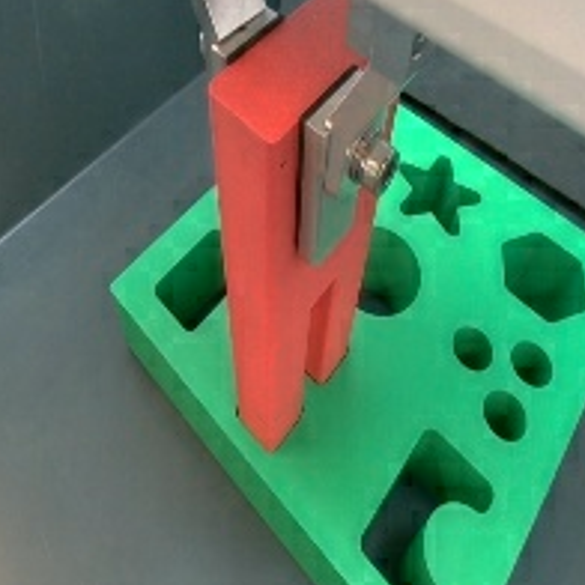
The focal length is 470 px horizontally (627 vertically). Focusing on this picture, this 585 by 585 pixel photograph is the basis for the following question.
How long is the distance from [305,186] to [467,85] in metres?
0.345

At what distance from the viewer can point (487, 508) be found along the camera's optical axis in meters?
0.229

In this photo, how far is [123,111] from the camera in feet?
1.303

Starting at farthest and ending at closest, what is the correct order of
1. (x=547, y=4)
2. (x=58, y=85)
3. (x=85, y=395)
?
(x=58, y=85) > (x=85, y=395) > (x=547, y=4)

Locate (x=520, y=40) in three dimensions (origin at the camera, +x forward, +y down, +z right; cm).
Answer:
(6.9, -2.7, 3.3)

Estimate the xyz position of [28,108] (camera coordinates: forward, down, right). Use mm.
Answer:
(336, -104, -199)

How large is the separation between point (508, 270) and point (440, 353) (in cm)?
9.4

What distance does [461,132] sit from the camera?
0.426m

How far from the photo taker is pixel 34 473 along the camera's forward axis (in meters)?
0.267

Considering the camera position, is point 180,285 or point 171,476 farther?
point 180,285

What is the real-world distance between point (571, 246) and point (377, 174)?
24.4 cm

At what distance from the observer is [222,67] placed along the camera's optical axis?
120 millimetres

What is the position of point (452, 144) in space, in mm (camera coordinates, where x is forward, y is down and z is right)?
(342, -80, 114)

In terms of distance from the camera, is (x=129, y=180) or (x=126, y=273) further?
(x=129, y=180)

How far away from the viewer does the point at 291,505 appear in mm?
221

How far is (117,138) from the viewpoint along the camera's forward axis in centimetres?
40.1

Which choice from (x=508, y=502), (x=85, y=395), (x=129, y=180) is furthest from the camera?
(x=129, y=180)

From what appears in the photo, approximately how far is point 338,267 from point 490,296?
0.142m

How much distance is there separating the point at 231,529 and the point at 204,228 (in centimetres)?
13.7

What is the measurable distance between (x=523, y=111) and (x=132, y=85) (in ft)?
1.078

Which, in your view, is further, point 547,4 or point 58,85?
point 58,85

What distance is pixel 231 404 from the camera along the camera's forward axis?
24.2 centimetres

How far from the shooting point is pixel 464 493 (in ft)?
0.821
